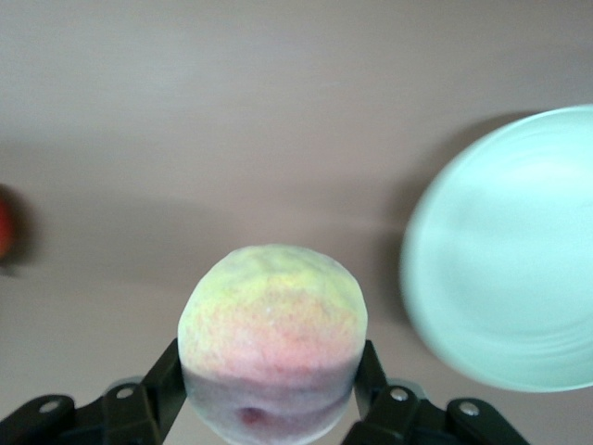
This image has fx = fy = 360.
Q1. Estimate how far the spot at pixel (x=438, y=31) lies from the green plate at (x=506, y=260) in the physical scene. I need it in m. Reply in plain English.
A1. 0.186 metres

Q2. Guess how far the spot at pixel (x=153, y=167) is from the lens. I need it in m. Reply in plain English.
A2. It's roughly 0.301 metres from the lens.

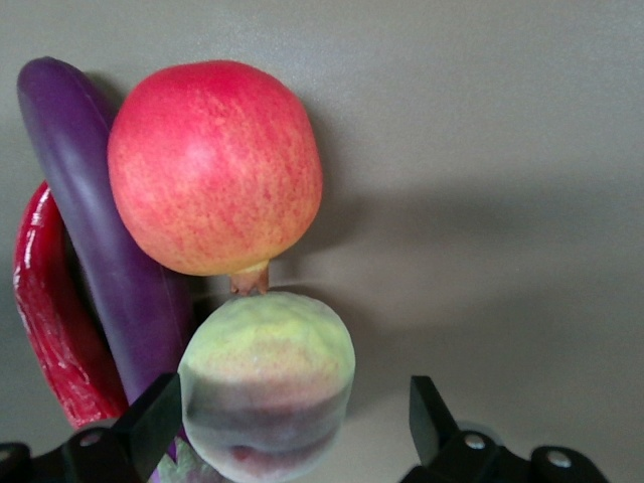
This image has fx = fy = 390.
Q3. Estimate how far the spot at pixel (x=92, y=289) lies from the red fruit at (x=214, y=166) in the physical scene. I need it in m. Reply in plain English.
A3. 0.092 metres

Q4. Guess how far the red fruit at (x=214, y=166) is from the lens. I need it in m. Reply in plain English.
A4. It's roughly 0.112 metres from the lens.

